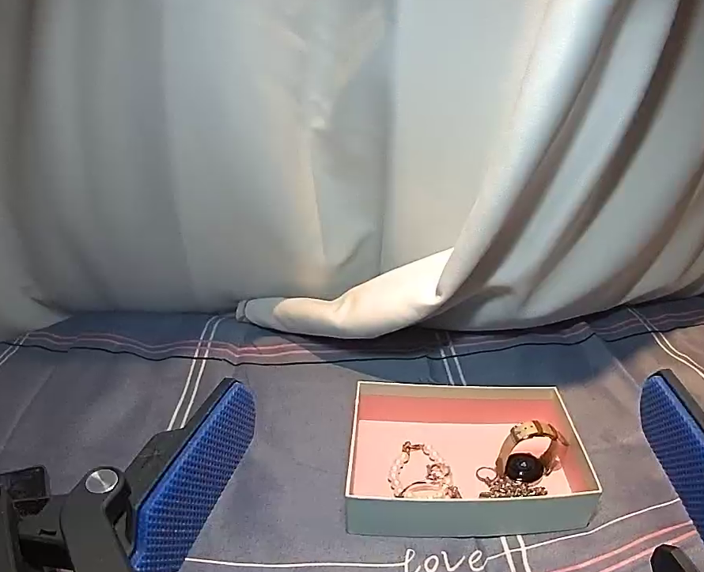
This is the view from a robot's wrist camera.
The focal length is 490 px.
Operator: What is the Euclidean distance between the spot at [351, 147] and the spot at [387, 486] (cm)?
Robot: roughly 35.3 cm
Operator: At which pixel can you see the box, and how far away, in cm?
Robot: [476, 516], 33.0 cm
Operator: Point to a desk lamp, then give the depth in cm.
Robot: not in the image
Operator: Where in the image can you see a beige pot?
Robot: beige pot not found
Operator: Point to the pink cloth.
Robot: pink cloth not visible
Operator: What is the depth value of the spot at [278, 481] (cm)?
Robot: roughly 40.5 cm
